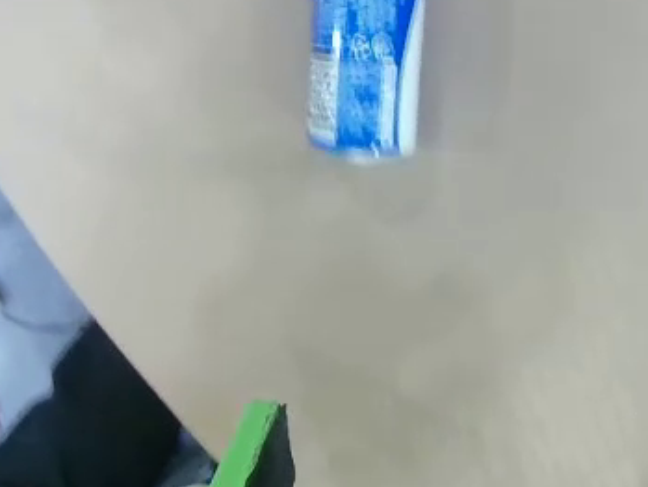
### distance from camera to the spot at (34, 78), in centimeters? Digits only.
42.8

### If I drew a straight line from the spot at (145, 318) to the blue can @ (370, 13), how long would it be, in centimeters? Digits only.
26.1

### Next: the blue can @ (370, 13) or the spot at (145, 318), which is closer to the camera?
blue can @ (370, 13)

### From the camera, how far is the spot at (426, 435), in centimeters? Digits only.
39.2

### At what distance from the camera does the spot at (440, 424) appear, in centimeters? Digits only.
38.6

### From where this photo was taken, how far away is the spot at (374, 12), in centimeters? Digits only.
28.7

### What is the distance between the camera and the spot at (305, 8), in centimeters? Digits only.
34.4

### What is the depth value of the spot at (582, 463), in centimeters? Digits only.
36.0

